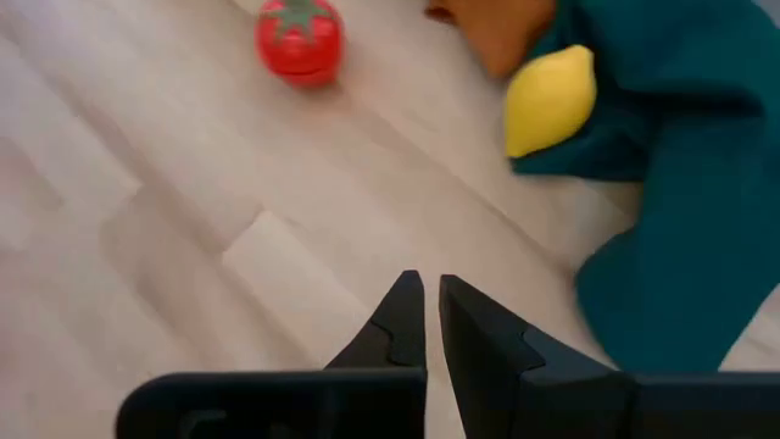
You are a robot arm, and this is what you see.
[request] Which horizontal direction does the orange cloth at [502, 24] take toward the red tomato at [299, 37] in this image, right or left?
[reply] left
[request] Right or left — which way should the gripper go to back away from the dark green cloth at [678, 281]?
[reply] left
[request] Toward the dark green cloth at [678, 281] in the image: is the orange cloth at [502, 24] moved up or down?
[reply] down
[request] To bring the yellow lemon to the dark green cloth at [678, 281], should the robot move it toward the left or the right side of the image?
[reply] right
[request] Would a 40 cm advance along the gripper axis move the fingertips beyond the level of the orange cloth at [502, 24]? (yes/no)
[reply] yes
